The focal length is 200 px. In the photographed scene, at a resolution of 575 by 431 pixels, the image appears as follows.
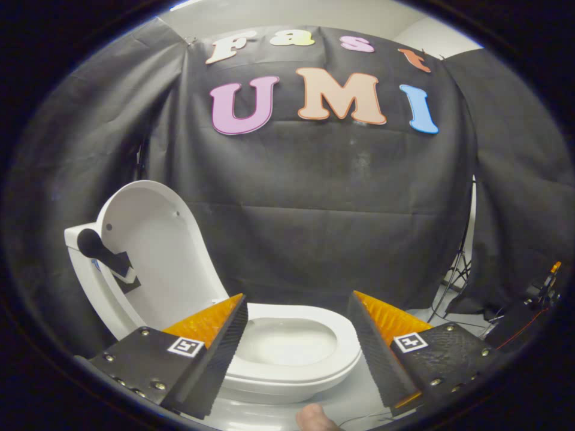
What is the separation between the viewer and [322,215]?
0.693 metres

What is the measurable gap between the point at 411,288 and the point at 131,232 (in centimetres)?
101.5

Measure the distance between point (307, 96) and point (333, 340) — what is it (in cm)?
96.7

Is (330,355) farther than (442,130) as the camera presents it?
No

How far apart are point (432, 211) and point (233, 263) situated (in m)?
0.854

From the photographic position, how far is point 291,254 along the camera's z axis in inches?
28.45

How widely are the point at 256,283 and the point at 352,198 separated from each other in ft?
1.793

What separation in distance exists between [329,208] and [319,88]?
0.586 m

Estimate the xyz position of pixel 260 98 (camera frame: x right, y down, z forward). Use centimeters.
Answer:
(-12.1, -57.7, 69.7)

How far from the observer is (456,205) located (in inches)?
24.86

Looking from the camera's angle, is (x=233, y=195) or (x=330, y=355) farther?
(x=233, y=195)

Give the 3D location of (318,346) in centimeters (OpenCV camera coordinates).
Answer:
(7.4, 37.8, 38.4)

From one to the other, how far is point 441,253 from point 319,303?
0.613 metres

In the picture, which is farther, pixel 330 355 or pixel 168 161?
pixel 168 161

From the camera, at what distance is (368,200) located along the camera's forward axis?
67.0 centimetres

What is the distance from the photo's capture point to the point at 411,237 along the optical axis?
0.655 m

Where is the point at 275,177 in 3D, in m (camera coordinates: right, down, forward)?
(-0.046, -0.162, 0.715)

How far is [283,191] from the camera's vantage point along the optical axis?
2.333ft

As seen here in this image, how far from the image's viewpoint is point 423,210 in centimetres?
64.2

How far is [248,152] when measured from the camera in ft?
2.382

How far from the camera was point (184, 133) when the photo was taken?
732mm
